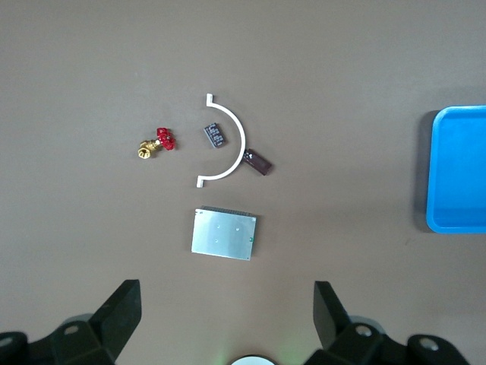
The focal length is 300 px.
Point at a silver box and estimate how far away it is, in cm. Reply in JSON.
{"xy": [223, 233], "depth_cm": 63.2}
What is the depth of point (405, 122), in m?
0.619
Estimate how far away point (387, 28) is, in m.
0.593
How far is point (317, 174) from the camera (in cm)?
64.3
